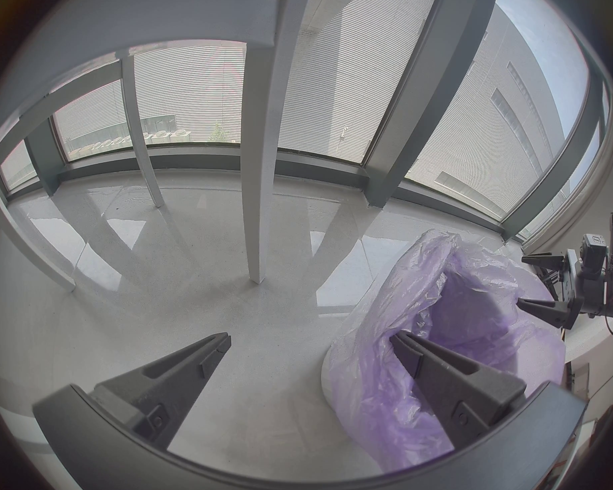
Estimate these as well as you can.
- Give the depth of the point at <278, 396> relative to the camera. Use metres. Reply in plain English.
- Along the camera's viewing axis, the point at <278, 396> is 0.227 metres out.
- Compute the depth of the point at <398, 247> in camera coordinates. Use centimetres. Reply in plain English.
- The camera is separated from the point at <398, 247> by 49.4 centimetres.
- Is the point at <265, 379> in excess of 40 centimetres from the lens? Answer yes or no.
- No
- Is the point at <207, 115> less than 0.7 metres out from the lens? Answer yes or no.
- Yes
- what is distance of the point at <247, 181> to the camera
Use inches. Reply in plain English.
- The estimated depth of the point at <247, 181> from the camera is 6.4 inches.
